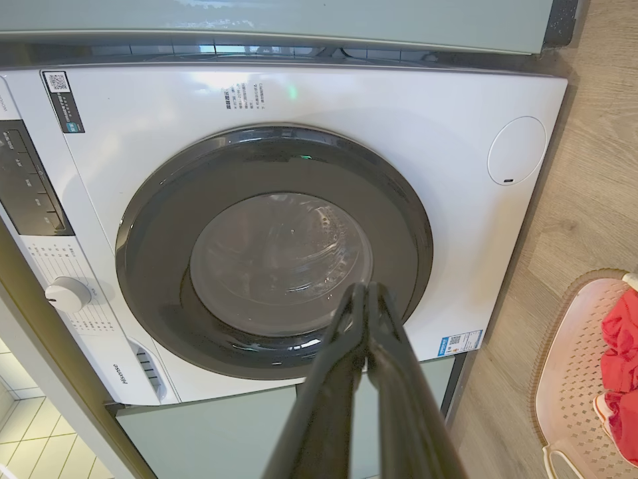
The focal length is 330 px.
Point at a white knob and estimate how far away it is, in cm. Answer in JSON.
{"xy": [68, 294], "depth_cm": 48.2}
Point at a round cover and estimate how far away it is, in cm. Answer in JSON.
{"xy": [517, 150], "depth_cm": 55.2}
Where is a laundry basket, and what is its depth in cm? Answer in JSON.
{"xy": [557, 372], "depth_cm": 46.3}
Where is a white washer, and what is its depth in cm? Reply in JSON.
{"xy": [259, 106], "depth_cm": 42.8}
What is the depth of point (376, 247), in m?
0.56
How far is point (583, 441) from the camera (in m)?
0.45
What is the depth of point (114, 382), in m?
0.60
